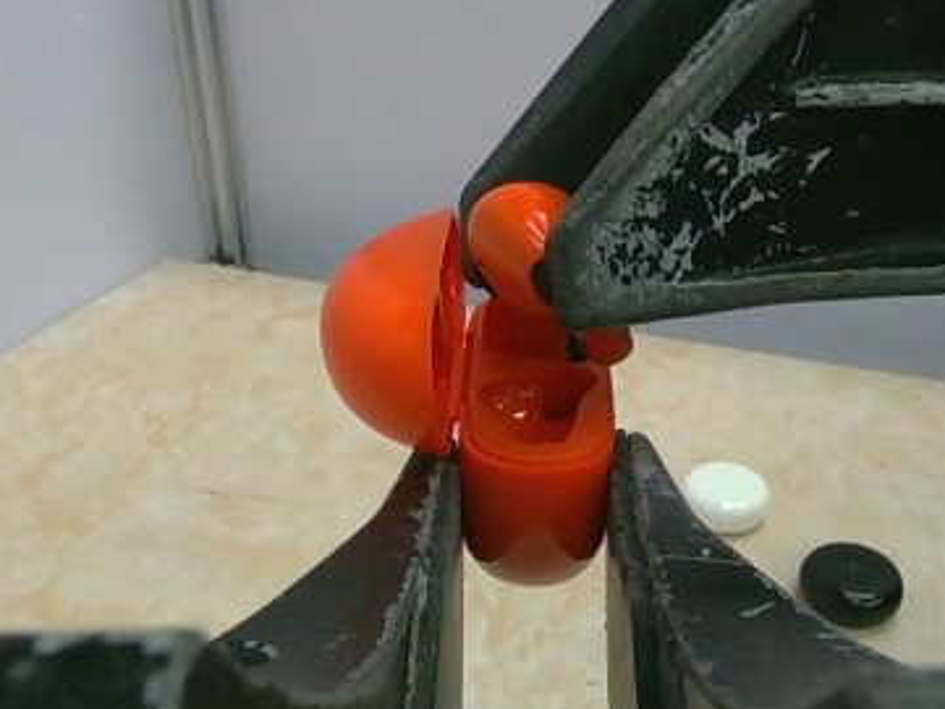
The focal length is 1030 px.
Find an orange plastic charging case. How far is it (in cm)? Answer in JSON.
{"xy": [490, 385], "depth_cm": 13.1}
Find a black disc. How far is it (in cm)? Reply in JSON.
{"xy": [852, 587], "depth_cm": 48.2}
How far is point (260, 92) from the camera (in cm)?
86.9
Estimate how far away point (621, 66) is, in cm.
12.7
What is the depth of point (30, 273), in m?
0.74
